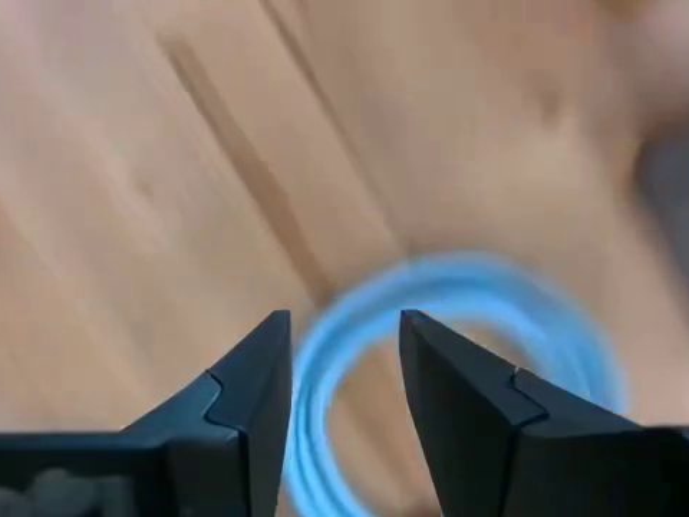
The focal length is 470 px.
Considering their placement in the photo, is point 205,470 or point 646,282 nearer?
point 205,470

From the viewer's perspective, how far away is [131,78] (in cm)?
18.1

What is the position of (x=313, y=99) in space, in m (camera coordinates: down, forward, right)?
(-0.065, 0.191, -0.013)

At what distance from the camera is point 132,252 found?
0.190 metres

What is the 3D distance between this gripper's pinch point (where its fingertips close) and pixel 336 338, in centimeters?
9.5

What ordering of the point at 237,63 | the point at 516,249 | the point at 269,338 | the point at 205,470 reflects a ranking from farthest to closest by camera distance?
1. the point at 516,249
2. the point at 237,63
3. the point at 269,338
4. the point at 205,470

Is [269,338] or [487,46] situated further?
[487,46]

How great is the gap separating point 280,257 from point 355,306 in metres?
0.039

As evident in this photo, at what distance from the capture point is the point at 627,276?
8.62 inches

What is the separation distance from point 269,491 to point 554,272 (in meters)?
0.179

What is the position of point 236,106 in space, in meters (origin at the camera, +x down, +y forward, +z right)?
(-0.062, 0.187, -0.045)

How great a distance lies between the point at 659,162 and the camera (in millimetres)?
212

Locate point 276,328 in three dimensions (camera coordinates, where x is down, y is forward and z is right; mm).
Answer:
(14, 93, -14)

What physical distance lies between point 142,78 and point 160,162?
3.4 centimetres

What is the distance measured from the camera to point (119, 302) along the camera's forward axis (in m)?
0.192

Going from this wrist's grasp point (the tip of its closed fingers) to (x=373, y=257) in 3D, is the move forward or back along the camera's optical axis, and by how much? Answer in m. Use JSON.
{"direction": "forward", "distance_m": 0.094}

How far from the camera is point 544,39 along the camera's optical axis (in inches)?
7.85

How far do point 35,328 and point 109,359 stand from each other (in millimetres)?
34

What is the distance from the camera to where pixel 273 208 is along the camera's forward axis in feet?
0.640

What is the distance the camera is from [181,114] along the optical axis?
0.185 meters

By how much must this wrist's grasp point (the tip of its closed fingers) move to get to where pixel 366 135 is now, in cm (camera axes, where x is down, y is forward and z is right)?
(-7.0, 8.6, 0.7)

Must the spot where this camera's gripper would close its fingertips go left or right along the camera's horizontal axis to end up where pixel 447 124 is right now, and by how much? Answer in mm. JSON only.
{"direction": "right", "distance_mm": 40}

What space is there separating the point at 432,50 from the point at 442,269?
0.092 m

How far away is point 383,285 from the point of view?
0.673ft

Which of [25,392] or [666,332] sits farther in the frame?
[666,332]

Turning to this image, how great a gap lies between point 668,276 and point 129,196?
0.241 m

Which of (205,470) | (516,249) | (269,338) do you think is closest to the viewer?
(205,470)
